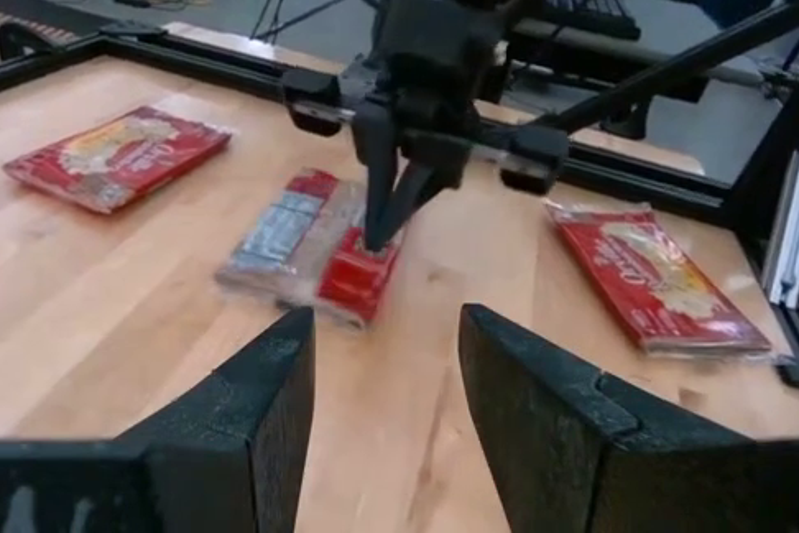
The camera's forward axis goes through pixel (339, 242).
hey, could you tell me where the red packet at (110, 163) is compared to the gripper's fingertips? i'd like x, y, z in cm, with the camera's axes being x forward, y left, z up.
(31.3, 19.2, 8.1)
